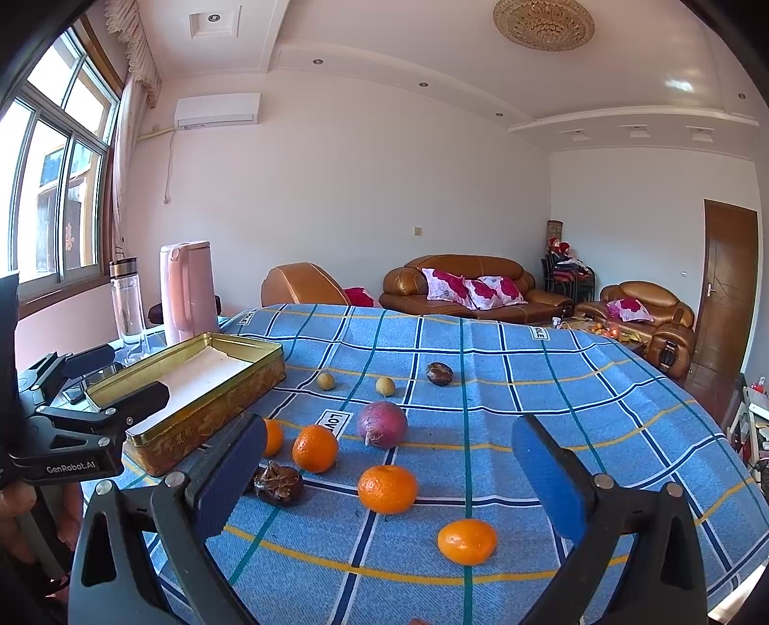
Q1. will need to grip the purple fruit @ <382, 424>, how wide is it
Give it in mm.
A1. 50 millimetres

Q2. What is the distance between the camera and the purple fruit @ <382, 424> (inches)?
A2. 11 inches

